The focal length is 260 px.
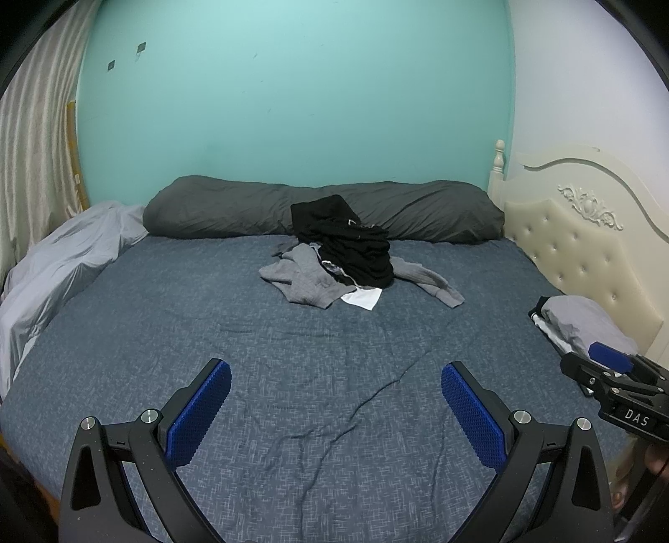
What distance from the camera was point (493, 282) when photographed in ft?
2.881

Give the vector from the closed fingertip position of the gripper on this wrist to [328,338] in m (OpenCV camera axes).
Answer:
(-0.016, 0.096, 0.492)

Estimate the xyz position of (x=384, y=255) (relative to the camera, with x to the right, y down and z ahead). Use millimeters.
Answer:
(163, -99, 850)

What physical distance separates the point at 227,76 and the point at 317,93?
1.658 ft

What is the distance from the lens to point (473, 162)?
1.224m

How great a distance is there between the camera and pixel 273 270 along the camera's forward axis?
0.792m

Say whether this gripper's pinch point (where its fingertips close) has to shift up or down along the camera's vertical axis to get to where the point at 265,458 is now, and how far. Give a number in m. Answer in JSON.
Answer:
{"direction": "down", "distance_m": 0.264}

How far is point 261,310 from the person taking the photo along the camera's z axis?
687 millimetres

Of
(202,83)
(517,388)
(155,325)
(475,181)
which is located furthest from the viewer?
(475,181)

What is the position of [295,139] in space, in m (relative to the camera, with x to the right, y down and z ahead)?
(-0.203, -0.746, 1.159)

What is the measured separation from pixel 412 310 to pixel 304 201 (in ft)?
2.246

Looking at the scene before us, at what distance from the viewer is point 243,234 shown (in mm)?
1056

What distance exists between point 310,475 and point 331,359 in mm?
273

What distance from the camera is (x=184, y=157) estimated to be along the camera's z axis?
1.130 metres

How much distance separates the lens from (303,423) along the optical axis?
1.418ft

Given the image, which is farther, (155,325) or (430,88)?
(430,88)

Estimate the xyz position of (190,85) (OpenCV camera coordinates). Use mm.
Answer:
(-787, -1081, 913)

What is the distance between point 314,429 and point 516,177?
57.62 inches

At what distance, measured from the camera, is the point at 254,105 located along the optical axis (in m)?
1.040

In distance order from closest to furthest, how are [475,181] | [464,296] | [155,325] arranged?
1. [155,325]
2. [464,296]
3. [475,181]

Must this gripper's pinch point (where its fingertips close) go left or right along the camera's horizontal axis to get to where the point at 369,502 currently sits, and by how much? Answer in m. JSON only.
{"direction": "right", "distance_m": 0.054}

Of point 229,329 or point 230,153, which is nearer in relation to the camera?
point 229,329

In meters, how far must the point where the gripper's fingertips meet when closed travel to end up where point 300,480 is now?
0.352

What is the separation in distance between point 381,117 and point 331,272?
0.925 meters

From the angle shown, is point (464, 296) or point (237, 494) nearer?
point (237, 494)

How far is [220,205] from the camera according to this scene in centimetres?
103.0

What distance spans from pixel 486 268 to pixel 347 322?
69.8 centimetres
